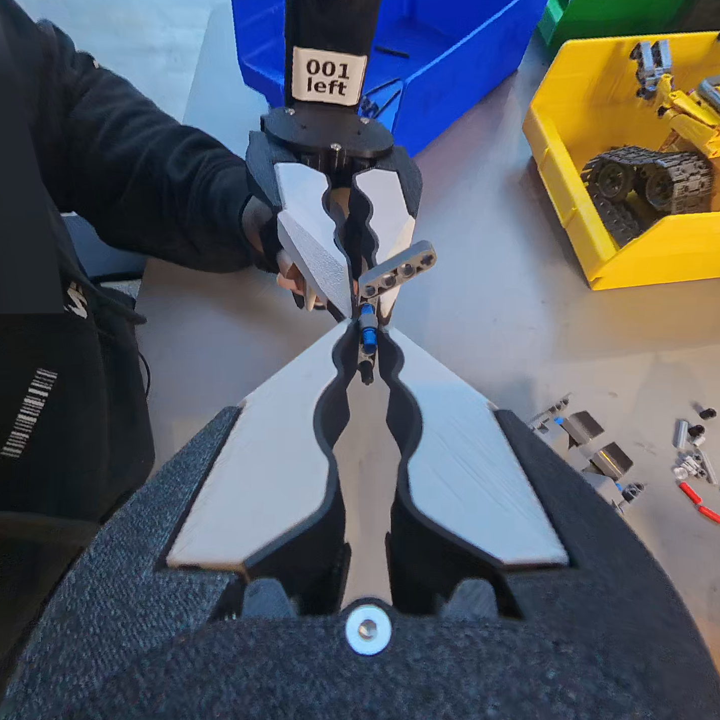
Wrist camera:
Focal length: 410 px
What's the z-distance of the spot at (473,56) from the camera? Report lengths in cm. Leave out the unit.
39.1
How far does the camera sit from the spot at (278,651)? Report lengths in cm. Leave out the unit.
4.9
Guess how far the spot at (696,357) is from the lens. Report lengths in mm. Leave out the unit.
336
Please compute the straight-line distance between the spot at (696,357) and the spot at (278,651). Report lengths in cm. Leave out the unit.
41.6
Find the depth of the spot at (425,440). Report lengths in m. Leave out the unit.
0.085
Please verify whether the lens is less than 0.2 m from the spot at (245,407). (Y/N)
Y.
